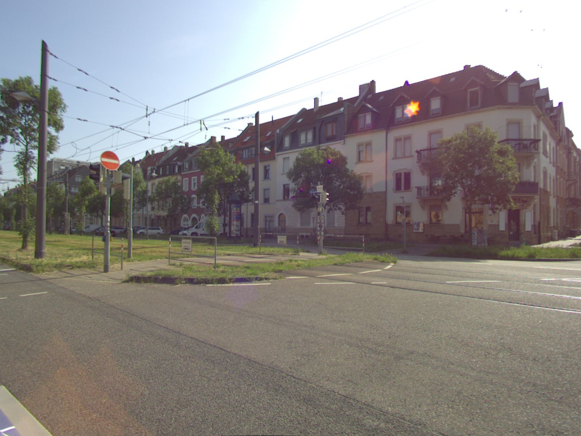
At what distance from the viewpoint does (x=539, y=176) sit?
114 feet

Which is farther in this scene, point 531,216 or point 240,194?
point 240,194

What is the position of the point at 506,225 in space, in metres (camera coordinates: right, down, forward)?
(18.43, 0.66, 32.38)

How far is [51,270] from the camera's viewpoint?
1070 centimetres

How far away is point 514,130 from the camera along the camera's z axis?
108 ft

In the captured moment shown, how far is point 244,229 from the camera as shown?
53473 mm

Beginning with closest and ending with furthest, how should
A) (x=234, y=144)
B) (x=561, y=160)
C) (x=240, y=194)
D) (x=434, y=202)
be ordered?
1. (x=434, y=202)
2. (x=240, y=194)
3. (x=561, y=160)
4. (x=234, y=144)

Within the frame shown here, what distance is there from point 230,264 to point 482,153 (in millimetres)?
22582

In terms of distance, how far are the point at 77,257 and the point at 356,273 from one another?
1142cm

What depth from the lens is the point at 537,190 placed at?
31541 mm

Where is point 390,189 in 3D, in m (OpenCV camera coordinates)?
(10.46, -2.92, 38.72)

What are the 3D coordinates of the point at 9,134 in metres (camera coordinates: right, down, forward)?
(-13.23, -3.82, 16.18)

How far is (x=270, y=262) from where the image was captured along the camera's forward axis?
13.2m

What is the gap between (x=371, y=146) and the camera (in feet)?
131

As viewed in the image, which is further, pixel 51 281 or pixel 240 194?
pixel 240 194

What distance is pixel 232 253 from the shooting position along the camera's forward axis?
17.1m

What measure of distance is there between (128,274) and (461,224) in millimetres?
31512

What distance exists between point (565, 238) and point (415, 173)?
84.6 ft

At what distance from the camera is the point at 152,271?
10.4 metres

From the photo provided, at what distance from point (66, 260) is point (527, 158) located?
115ft

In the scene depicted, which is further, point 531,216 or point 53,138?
point 531,216

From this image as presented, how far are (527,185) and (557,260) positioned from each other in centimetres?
1250

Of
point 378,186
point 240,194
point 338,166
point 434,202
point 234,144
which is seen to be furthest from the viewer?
point 234,144
